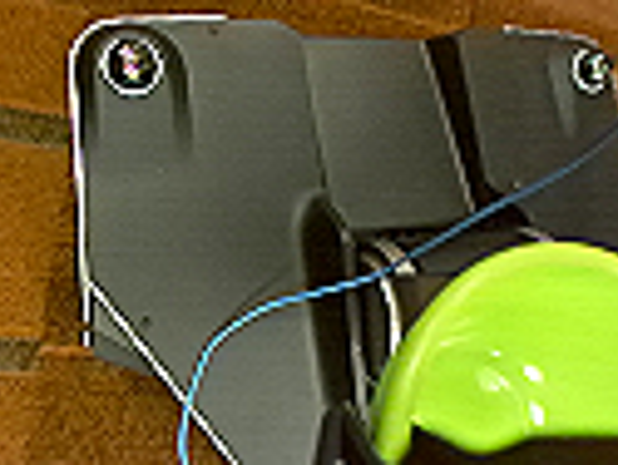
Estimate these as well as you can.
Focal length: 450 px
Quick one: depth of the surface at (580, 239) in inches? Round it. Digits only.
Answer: 22
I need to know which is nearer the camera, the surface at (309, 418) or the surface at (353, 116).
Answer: surface at (309, 418)
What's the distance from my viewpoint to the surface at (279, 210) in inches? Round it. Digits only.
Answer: 17
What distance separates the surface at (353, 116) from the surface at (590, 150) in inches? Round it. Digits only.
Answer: 10
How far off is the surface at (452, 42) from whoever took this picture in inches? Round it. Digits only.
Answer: 22
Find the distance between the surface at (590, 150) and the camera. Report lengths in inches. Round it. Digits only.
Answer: 19
